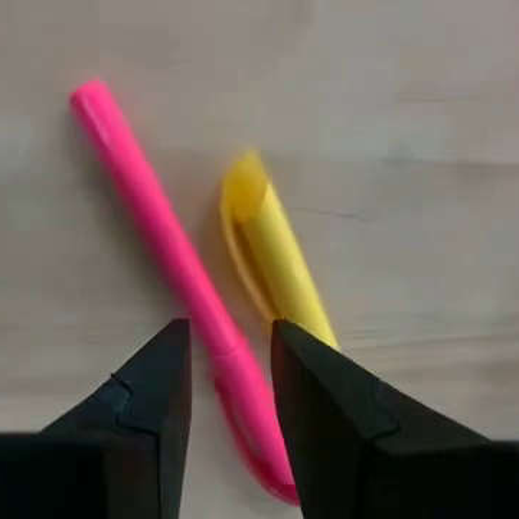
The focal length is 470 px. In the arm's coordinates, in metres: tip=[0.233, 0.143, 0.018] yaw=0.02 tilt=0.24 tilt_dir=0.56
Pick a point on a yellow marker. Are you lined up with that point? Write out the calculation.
Yellow marker: pixel (276, 260)
Spot straight below the gripper: (216, 316)
Offset right in the picture ≈ 0.015 m
Offset up in the picture ≈ 0.016 m
Picture right, in the arm's axes = (cos(yaw), sin(yaw)) = (cos(0.02), sin(0.02)) = (1.000, 0.020)
Picture up, in the arm's axes = (-sin(yaw), cos(yaw)) = (-0.020, 1.000)
Move = offset right × picture right + offset up × picture up = 0.015 × (1.000, 0.020) + 0.016 × (-0.020, 1.000) = (0.015, 0.016) m
Target = tip + move = (0.233, 0.143) + (0.015, 0.016) = (0.248, 0.159) m
Distance to move = √(0.015² + 0.016²) = 0.022 m
Lined up (within 0.02 m)? 0.022 ≥ 0.02, so no
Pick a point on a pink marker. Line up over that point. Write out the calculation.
Pink marker: pixel (163, 251)
Spot straight below the gripper: (216, 316)
Offset right in the picture ≈ -0.015 m
Offset up in the picture ≈ 0.019 m
Picture right, in the arm's axes = (cos(yaw), sin(yaw)) = (cos(0.02), sin(0.02)) = (1.000, 0.020)
Picture up, in the arm's axes = (-sin(yaw), cos(yaw)) = (-0.020, 1.000)
Move = offset right × picture right + offset up × picture up = -0.015 × (1.000, 0.020) + 0.019 × (-0.020, 1.000) = (-0.015, 0.019) m
Target = tip + move = (0.233, 0.143) + (-0.015, 0.019) = (0.218, 0.162) m
Distance to move = √((-0.015)² + 0.019²) = 0.024 m
Lined up to begin with (within 0.02 m)? 0.024 ≥ 0.02, so no
